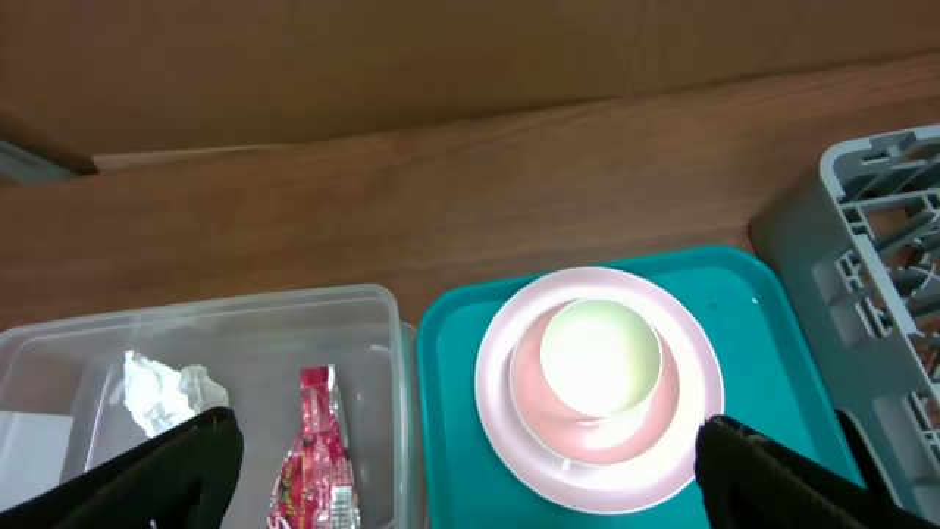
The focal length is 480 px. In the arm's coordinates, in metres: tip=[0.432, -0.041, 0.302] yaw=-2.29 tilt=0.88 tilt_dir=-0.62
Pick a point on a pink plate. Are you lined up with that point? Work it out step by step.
Pink plate: at (611, 490)
Spot straight below the gripper: (512, 465)
Offset right in the picture ~ 0.071 m
Offset up in the picture ~ -0.016 m
Picture right, in the arm's axes = (cos(yaw), sin(yaw)) = (cos(-2.29), sin(-2.29)) = (-0.659, -0.752)
Picture up, in the arm's axes = (-sin(yaw), cos(yaw)) = (0.752, -0.659)
Move = offset right * picture right + offset up * picture up = 0.071 * (-0.659, -0.752) + (-0.016) * (0.752, -0.659) = (-0.059, -0.043) m
Target = tip + move = (0.432, -0.041) + (-0.059, -0.043) = (0.373, -0.084) m
Distance to move = sqrt((-0.059)**2 + (-0.043)**2) = 0.073 m
Lined up (within 0.02 m)? 0.073 >= 0.02, so no
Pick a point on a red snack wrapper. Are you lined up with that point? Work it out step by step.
Red snack wrapper: at (315, 501)
Spot straight below the gripper: (512, 465)
Offset right in the picture ~ -0.149 m
Offset up in the picture ~ -0.026 m
Picture right, in the arm's axes = (cos(yaw), sin(yaw)) = (cos(-2.29), sin(-2.29)) = (-0.659, -0.752)
Picture up, in the arm's axes = (-sin(yaw), cos(yaw)) = (0.752, -0.659)
Move = offset right * picture right + offset up * picture up = -0.149 * (-0.659, -0.752) + (-0.026) * (0.752, -0.659) = (0.079, 0.129) m
Target = tip + move = (0.432, -0.041) + (0.079, 0.129) = (0.511, 0.088) m
Distance to move = sqrt(0.079**2 + 0.129**2) = 0.151 m
Lined up (within 0.02 m)? 0.151 >= 0.02, so no
